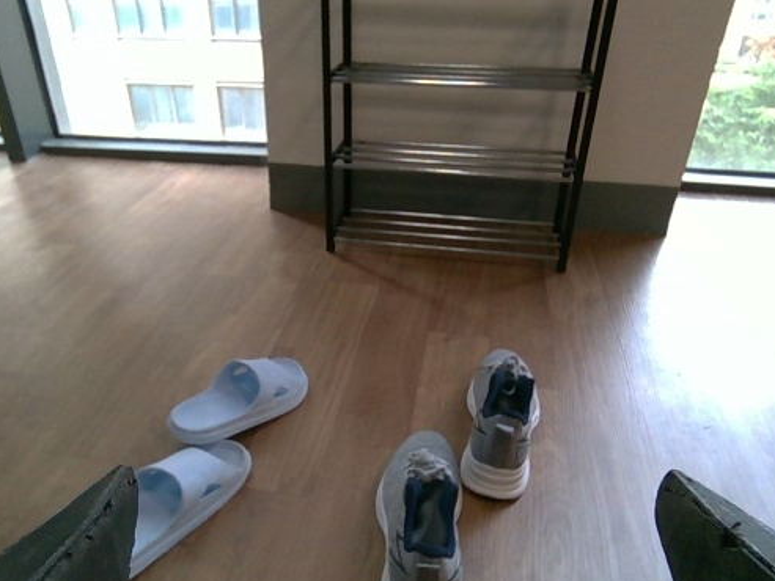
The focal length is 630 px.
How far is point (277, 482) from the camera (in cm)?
78.2
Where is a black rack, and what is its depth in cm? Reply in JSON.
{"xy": [514, 236], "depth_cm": 142.5}
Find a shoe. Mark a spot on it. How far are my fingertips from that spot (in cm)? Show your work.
Where the fingertips would meet: pixel (395, 487), depth ≈ 10.0 cm
Shoe: pixel (505, 405), depth ≈ 73.3 cm
Forward = object depth - fingertip depth = 73.3 - 10.0 = 63.3 cm
Right of the fingertips ≈ 17.9 cm
Down from the fingertips ≈ 4.7 cm
Distance = √(forward² + right² + down²) = √(63.3² + 17.9² + 4.7²) = 65.9 cm
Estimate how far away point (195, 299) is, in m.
1.19
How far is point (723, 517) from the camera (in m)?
0.09
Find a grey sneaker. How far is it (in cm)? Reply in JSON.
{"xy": [420, 489], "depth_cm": 57.7}
